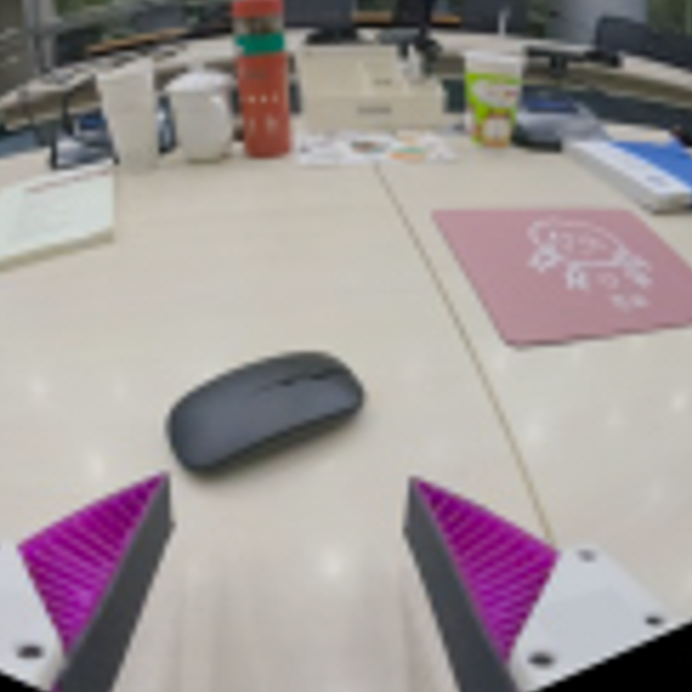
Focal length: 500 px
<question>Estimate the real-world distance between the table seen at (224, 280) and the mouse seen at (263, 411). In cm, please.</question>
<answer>They're about 17.2 centimetres apart.</answer>
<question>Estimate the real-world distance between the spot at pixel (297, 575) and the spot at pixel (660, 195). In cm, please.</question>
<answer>They're about 57.2 centimetres apart.</answer>
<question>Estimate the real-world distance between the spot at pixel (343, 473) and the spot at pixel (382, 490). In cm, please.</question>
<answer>They're about 2.3 centimetres apart.</answer>
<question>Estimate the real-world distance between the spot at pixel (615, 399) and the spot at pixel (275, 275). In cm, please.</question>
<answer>They're about 27.7 centimetres apart.</answer>
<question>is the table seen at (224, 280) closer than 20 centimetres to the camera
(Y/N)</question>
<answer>N</answer>
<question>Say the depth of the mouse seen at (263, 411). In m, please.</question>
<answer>Roughly 0.256 metres.</answer>
